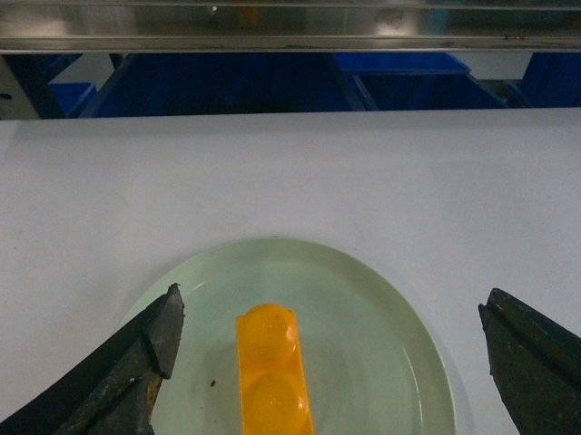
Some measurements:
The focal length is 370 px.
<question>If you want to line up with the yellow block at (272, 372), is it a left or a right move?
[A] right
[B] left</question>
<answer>[B]</answer>
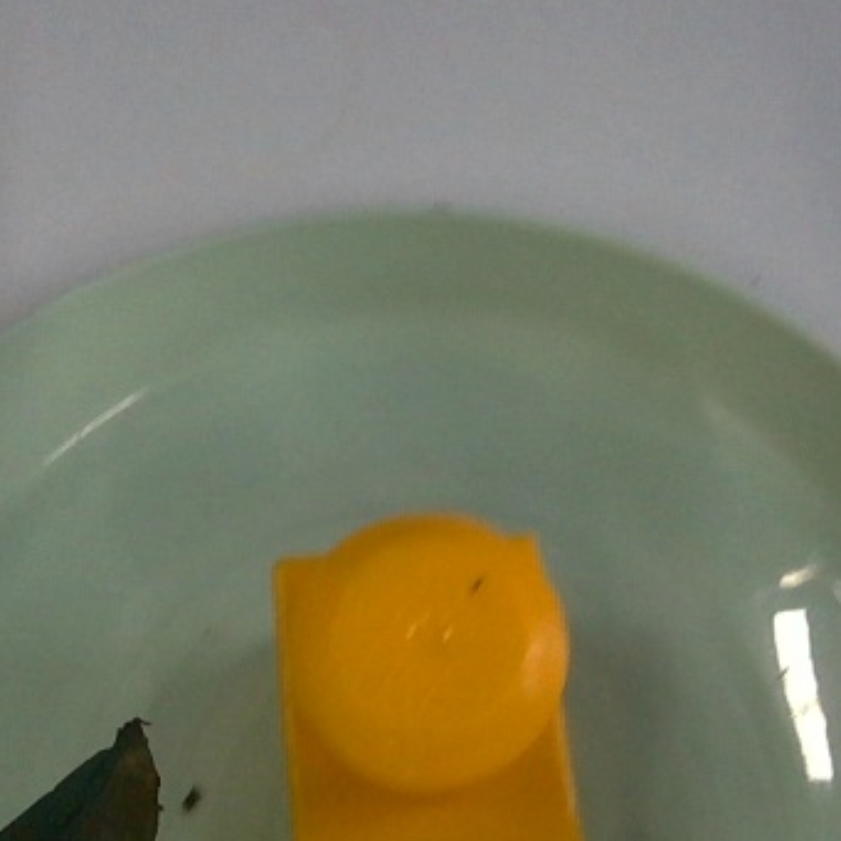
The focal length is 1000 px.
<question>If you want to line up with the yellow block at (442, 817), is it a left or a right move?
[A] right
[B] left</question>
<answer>[B]</answer>
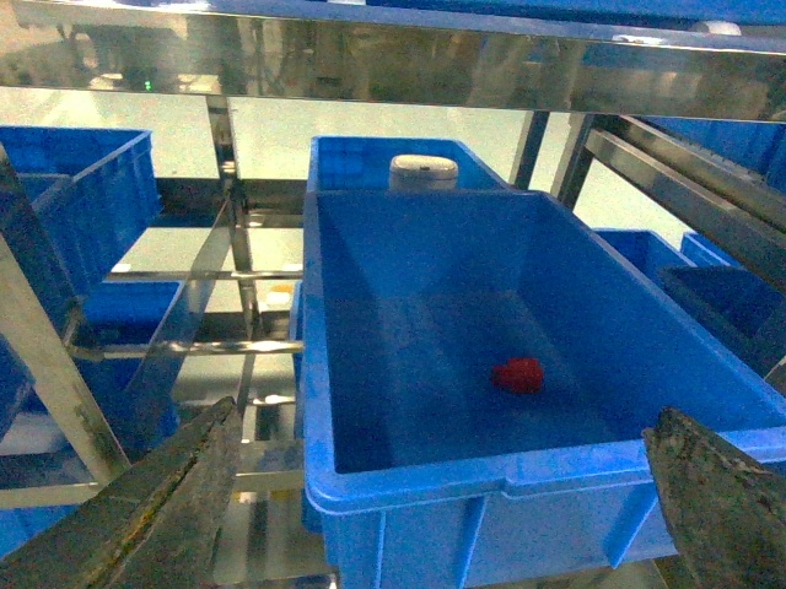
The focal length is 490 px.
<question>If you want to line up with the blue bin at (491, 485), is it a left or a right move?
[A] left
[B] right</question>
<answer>[B]</answer>
